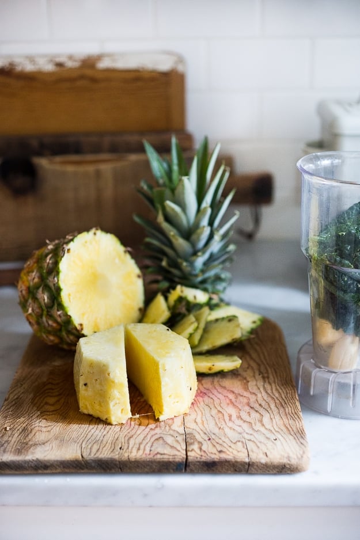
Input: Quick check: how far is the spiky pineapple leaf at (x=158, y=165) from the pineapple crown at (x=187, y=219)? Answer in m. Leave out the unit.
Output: 0.067
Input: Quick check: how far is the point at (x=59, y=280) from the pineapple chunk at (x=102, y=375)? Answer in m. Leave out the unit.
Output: 0.124
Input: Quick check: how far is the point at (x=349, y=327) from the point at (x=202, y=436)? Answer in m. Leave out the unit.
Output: 0.158
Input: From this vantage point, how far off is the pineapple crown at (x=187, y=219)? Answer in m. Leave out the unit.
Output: 0.924
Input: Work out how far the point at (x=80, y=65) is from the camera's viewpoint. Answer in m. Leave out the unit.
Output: 1.085
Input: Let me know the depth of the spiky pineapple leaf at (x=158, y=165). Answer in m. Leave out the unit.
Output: 0.944
